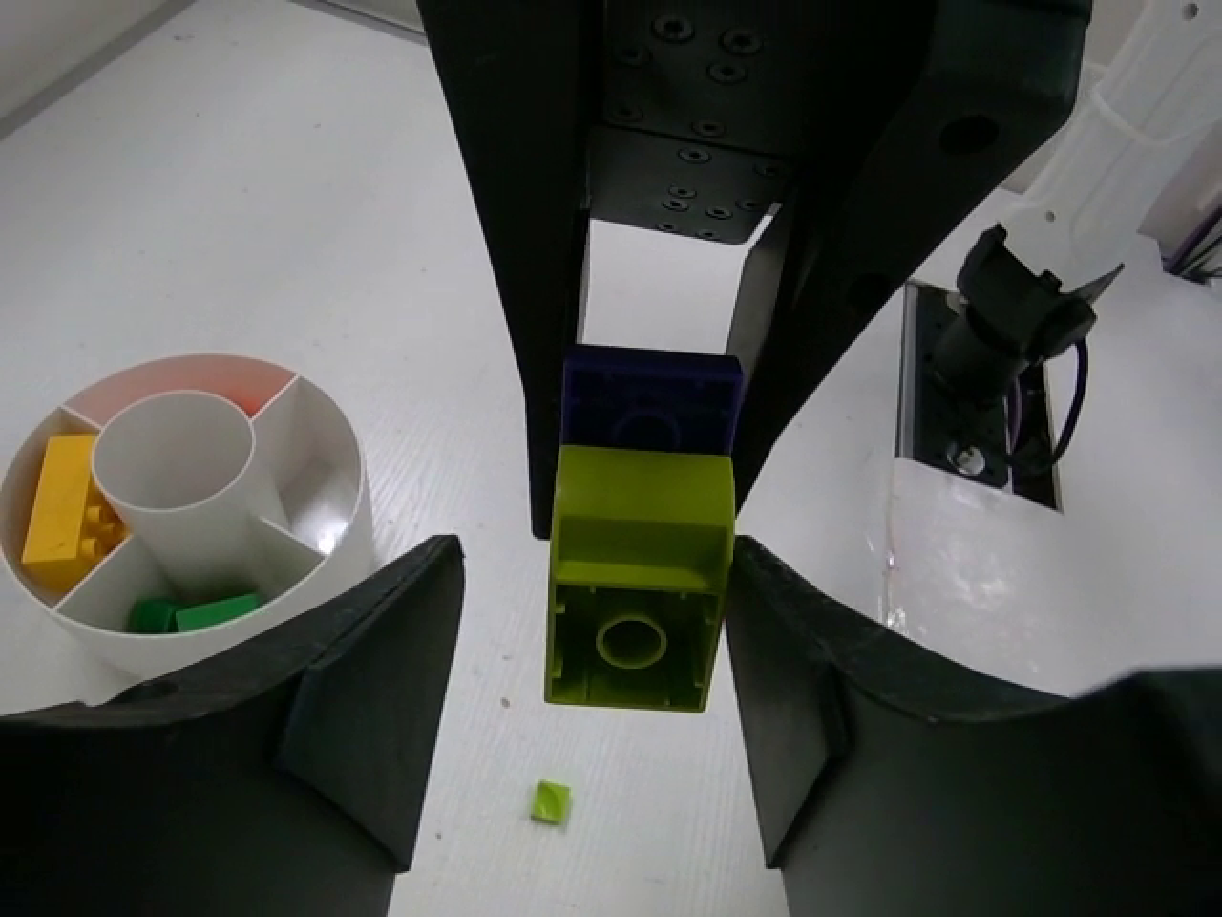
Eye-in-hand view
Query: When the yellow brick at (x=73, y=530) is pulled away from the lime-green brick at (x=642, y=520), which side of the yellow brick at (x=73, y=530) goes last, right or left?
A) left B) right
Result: B
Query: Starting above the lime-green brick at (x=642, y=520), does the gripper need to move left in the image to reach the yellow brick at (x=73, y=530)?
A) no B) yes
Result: B
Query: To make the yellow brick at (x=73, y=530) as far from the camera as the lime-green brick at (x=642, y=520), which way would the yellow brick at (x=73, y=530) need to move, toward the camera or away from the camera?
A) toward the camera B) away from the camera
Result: A
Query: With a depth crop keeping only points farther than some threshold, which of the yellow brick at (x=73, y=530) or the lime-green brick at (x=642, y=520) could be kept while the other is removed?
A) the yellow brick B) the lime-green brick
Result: A
